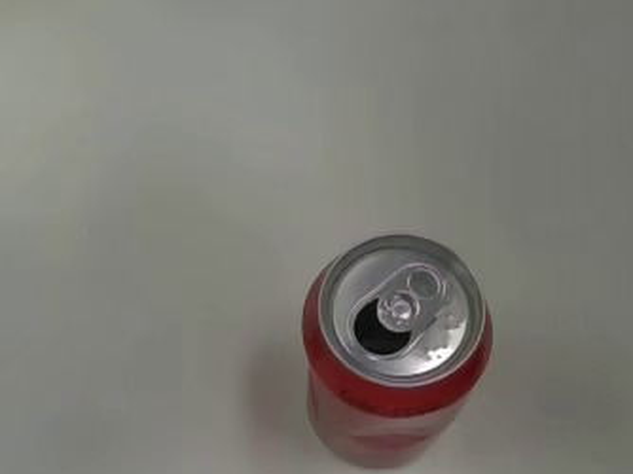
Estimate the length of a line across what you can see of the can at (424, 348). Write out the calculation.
True size ≈ 6.1 cm
Edges: (308, 357), (489, 344)
Size in pixels = √((489 − 308)² + (357 − 344)²) = 181 px
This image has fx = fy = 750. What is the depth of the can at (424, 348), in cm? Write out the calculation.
Distance from the camera = focal length × true size / size in pixels = 750 × 6.1 / 181 = 25.3 cm
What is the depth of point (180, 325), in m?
0.384
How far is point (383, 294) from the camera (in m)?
0.249
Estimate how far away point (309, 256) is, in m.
0.393
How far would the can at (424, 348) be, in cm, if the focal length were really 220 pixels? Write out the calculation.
Distance from the camera = focal length × true size / size in pixels = 220 × 6.1 / 181 = 7.4 cm
